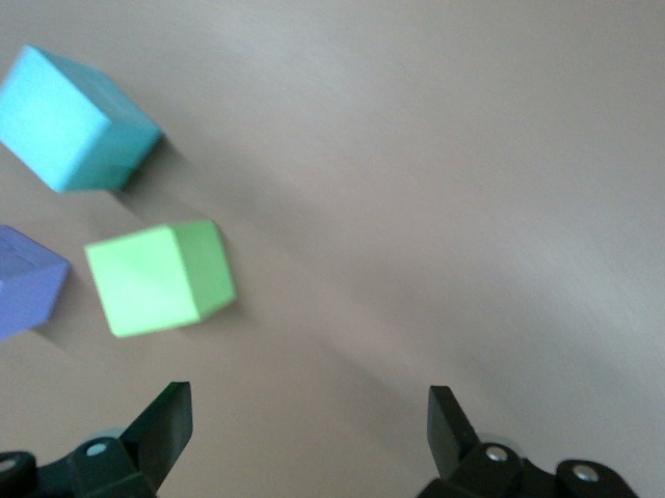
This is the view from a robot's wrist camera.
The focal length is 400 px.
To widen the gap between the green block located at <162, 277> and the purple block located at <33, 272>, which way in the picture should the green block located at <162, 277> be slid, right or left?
right
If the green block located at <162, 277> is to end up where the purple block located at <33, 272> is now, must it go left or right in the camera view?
left
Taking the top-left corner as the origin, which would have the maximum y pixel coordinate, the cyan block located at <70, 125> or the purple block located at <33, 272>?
the purple block
